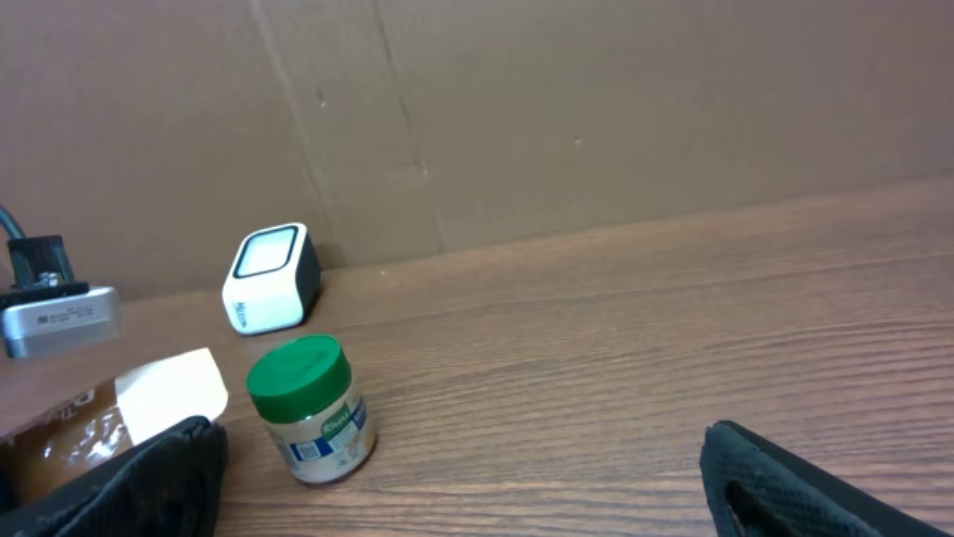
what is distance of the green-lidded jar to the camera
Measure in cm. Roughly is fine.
31

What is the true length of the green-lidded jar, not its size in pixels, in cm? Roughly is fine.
10

